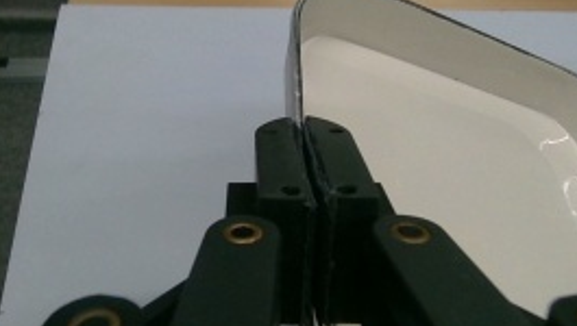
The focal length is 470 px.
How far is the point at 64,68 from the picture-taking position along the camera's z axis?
29.6 cm

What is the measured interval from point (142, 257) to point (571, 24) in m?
0.45

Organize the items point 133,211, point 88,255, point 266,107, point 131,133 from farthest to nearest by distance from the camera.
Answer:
point 266,107
point 131,133
point 133,211
point 88,255

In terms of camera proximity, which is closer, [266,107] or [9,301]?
[9,301]

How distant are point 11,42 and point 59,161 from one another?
119.9 centimetres

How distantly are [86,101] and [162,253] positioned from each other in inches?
4.66

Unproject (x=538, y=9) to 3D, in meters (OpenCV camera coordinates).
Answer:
(0.270, -0.167, 0.520)

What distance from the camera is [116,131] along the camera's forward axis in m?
0.27

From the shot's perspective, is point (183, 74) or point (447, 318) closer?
point (447, 318)

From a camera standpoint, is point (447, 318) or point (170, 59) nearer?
point (447, 318)

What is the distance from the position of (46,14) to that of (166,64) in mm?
1222

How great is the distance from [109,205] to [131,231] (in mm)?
20

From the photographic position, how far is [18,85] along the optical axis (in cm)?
112.5

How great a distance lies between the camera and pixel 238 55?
339 millimetres

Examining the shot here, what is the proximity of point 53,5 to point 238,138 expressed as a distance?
1280 millimetres

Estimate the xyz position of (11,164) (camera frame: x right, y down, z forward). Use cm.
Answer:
(-59.6, 0.3, 96.9)

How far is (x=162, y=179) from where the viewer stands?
253mm

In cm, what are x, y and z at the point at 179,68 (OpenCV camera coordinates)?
(-7.5, -6.6, 31.7)

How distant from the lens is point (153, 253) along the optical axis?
22.4 centimetres

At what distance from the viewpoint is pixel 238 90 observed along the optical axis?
31.4 centimetres

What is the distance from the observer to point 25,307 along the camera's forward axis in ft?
0.64

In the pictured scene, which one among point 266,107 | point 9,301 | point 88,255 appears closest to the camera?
point 9,301

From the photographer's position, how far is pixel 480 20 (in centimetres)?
43.8
